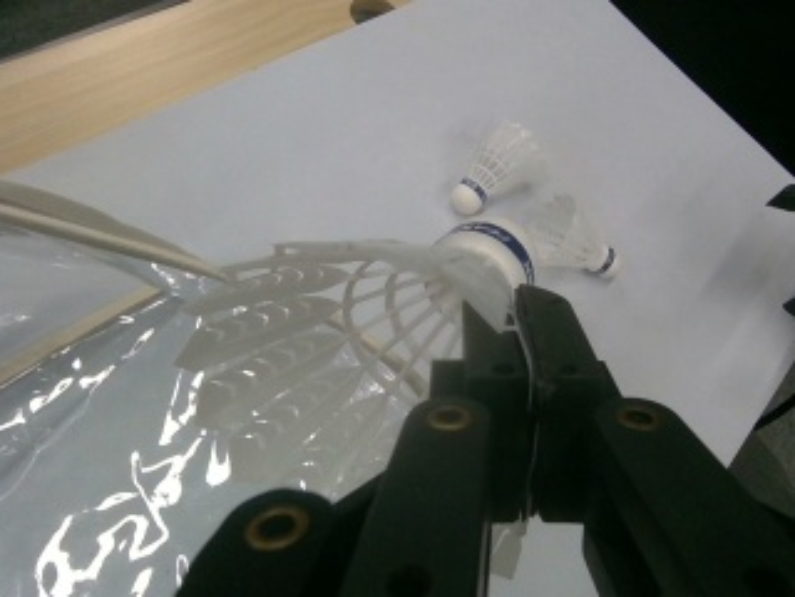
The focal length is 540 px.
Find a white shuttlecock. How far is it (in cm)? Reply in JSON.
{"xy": [505, 162], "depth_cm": 43.1}
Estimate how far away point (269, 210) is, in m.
0.394
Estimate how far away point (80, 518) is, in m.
0.298
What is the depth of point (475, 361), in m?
0.088
